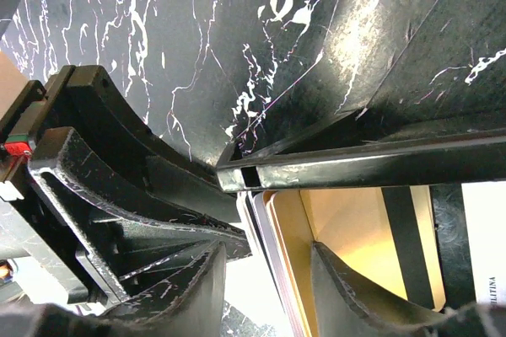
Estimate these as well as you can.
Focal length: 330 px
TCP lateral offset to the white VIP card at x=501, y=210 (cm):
right by 9.8
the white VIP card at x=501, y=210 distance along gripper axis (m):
0.006
